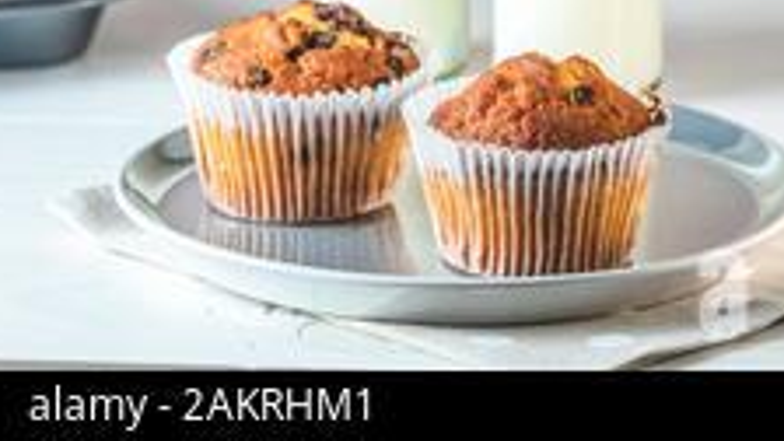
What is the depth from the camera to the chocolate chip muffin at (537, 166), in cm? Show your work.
Opposite edges: (407, 129), (666, 129)
Physical size across the view: about 7.6 cm
Size in pixels = 666 - 407 = 259 px
Focal length: about 4360 px
Distance from the camera = focal length * physical size / size in pixels = 4360 * 7.6 / 259 = 127.9 cm
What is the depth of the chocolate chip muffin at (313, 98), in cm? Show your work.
Opposite edges: (169, 72), (428, 72)
Physical size across the view: about 8.0 cm
Size in pixels = 428 - 169 = 259 px
Distance from the camera = focal length * physical size / size in pixels = 4360 * 8.0 / 259 = 134.7 cm
